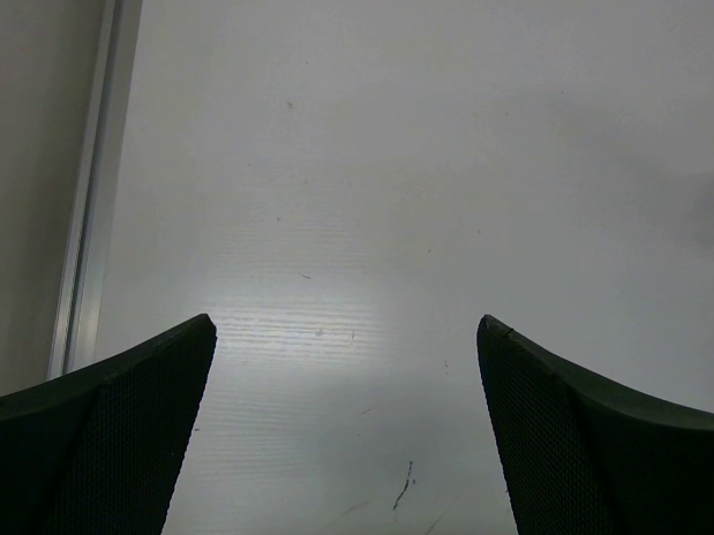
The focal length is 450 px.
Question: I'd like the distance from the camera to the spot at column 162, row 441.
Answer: ~110 mm.

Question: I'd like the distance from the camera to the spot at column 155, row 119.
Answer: ~430 mm.

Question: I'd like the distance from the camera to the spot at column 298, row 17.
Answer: ~461 mm.

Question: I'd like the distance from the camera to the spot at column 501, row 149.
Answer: ~437 mm.

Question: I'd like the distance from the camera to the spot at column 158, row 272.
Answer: ~398 mm.

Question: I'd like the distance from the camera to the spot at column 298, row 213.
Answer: ~414 mm.

